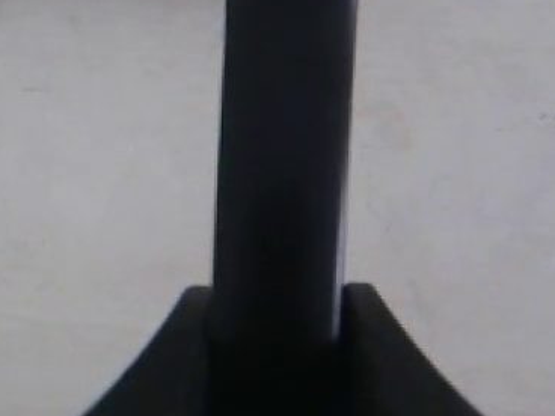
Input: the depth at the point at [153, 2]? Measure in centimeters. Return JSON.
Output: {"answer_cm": 18.1}
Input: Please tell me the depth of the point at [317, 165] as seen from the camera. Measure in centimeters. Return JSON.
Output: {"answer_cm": 9.2}
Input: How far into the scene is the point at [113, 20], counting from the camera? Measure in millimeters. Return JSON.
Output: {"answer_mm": 182}
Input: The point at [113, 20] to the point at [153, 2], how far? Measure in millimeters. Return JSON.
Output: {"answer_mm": 11}
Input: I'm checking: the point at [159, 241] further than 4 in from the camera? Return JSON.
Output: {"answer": true}
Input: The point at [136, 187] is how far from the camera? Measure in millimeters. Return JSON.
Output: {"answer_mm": 187}
